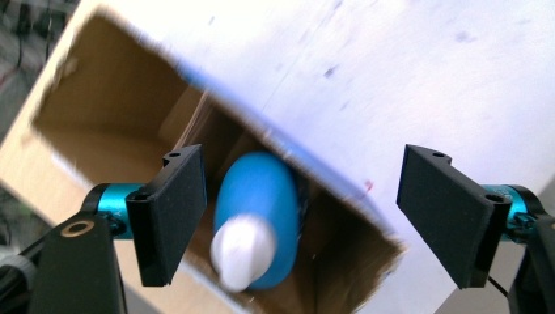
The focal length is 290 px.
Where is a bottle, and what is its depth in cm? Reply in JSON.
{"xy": [253, 247], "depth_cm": 13.6}
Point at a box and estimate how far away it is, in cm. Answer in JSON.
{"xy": [122, 111], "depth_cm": 27.2}
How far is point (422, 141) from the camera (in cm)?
31.4
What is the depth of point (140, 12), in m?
0.354
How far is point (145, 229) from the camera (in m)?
0.070
